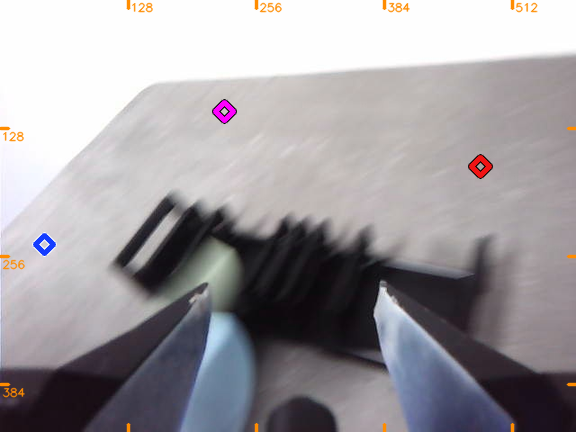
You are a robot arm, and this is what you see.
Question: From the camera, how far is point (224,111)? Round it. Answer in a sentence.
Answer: It's 0.80 m away.

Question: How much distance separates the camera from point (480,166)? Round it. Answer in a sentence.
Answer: The depth is 0.51 m.

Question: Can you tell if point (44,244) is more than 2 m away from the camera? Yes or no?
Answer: No.

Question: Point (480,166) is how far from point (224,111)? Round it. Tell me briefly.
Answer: Around 0.49 m.

